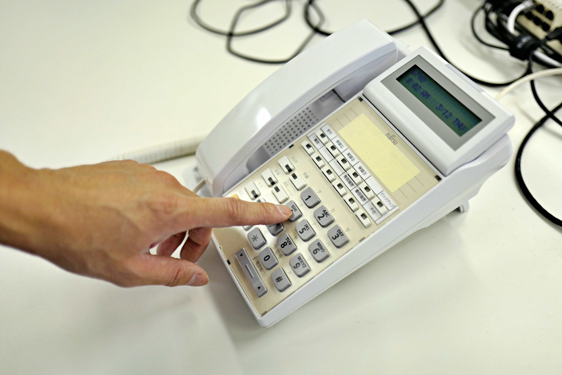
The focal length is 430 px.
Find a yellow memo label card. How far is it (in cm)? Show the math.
Position in the image: (379, 153)
Opposite edges: (349, 122), (407, 181)
Size in pixels = sqrt((407 - 349)**2 + (181 - 122)**2) = 83 px
Real size ~ 5.6 cm
Distance = focal length * real size / size in pixels = 430 * 5.6 / 83 = 29.0 cm
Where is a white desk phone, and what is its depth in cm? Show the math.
Position in the image: (347, 161)
Opposite edges: (218, 251), (466, 78)
Size in pixels = sqrt((466 - 218)**2 + (251 - 78)**2) = 302 px
Real size ~ 20.8 cm
Distance = focal length * real size / size in pixels = 430 * 20.8 / 302 = 29.6 cm
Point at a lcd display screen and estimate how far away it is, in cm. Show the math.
Position in the image: (439, 100)
Opposite edges: (404, 73), (471, 128)
Size in pixels = sqrt((471 - 404)**2 + (128 - 73)**2) = 87 px
Real size ~ 5.9 cm
Distance = focal length * real size / size in pixels = 430 * 5.9 / 87 = 29.2 cm
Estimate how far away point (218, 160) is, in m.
0.326
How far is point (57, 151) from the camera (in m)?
0.416
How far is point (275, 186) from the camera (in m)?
0.316
